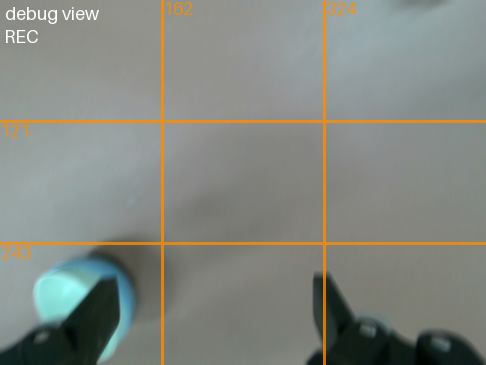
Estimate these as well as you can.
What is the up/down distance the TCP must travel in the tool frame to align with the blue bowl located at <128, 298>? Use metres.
down: 0.160

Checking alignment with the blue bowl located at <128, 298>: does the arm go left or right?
left

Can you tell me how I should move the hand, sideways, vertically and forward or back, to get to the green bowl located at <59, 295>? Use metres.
left: 0.227, down: 0.150 and forward: 0.260

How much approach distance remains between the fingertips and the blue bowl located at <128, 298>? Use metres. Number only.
0.268

